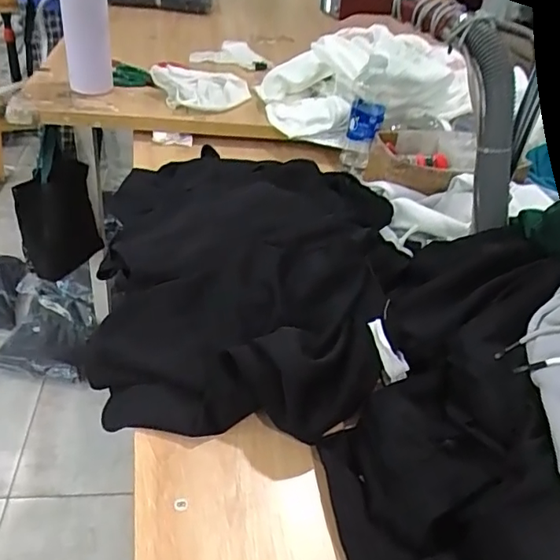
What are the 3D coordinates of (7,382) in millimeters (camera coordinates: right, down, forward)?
(-718, 270, 1436)

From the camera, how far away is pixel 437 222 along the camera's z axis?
808 mm

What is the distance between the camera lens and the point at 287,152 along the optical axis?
1071mm

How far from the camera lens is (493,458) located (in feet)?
1.502

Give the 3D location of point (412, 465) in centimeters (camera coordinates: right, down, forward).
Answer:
(11.4, 16.0, 47.0)

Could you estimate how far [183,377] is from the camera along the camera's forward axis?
560 millimetres

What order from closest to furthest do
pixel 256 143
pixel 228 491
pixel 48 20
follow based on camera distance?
pixel 228 491 < pixel 256 143 < pixel 48 20

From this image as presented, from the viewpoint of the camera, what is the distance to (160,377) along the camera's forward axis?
564mm

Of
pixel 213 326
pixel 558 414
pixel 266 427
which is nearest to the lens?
pixel 558 414

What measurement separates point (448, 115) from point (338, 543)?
2.802 feet

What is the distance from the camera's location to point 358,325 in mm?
584

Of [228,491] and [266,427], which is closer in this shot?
[228,491]

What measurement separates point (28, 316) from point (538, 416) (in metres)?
1.466

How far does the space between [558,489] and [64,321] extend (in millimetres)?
1413

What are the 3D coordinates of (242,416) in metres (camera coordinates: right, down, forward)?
(-0.037, 0.137, 0.546)

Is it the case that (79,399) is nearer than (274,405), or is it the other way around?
(274,405)

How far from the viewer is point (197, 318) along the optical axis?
0.621 meters

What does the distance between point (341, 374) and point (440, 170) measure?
0.469 meters

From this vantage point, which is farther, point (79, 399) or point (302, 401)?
point (79, 399)

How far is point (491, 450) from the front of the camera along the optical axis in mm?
465

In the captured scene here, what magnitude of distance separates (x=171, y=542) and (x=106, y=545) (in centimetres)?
83.4

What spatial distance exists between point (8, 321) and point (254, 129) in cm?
99.7

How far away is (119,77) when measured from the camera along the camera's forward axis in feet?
4.071
